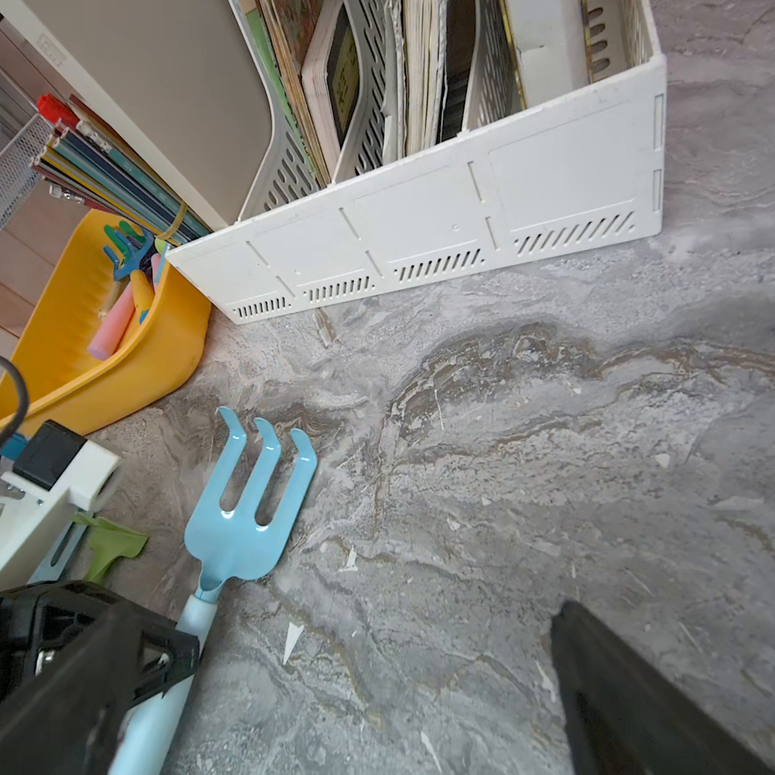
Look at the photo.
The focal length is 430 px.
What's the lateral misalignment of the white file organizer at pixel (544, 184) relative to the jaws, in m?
Looks like 0.102 metres right.
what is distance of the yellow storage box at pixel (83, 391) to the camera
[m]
Looks like 0.374 metres.
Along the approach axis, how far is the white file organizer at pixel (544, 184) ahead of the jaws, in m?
0.189 metres.
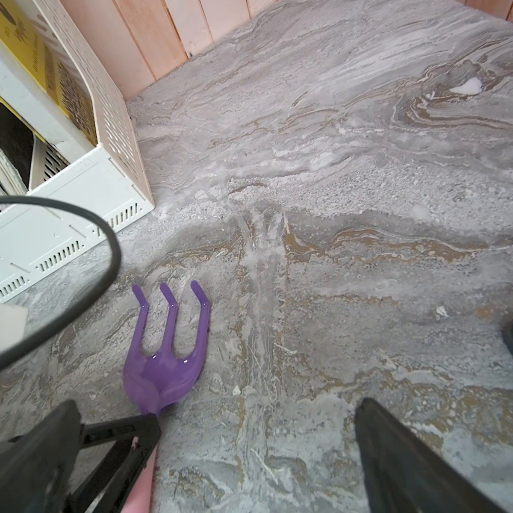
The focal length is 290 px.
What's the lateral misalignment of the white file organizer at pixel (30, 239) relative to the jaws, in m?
Looks like 0.206 metres left.
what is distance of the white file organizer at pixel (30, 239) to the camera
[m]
Looks like 0.308 metres.
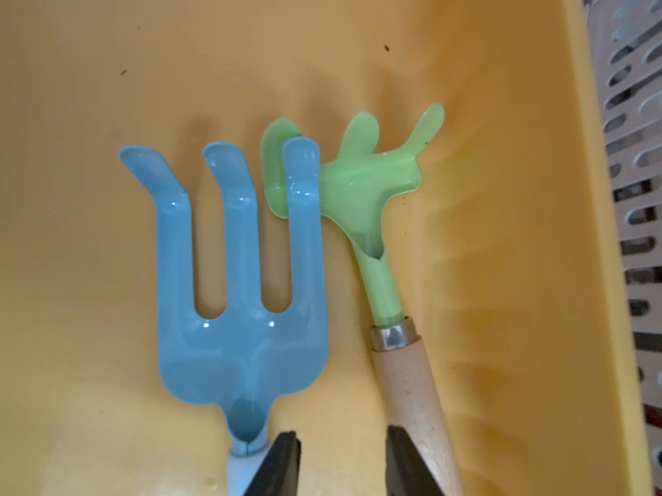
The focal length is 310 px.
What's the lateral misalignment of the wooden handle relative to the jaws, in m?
Looks like 0.025 metres right.
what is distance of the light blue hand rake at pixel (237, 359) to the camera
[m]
Looks like 0.122 metres.
